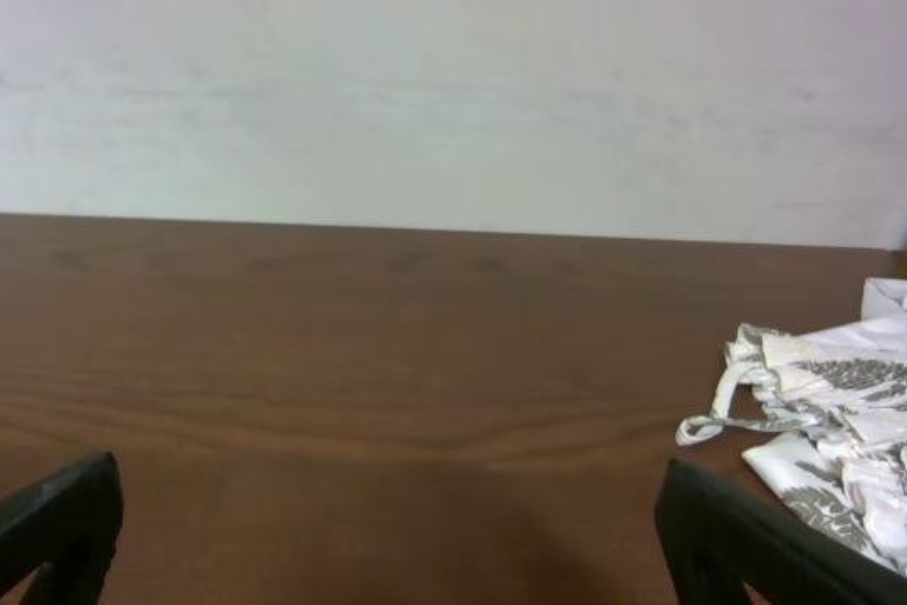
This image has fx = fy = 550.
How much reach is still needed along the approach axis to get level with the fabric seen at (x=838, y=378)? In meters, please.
0.240 meters
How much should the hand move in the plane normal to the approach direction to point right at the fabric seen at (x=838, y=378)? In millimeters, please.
right: 303 millimeters, then down: 129 millimeters
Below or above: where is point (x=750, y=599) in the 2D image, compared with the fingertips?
below
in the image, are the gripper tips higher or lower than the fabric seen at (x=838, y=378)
lower
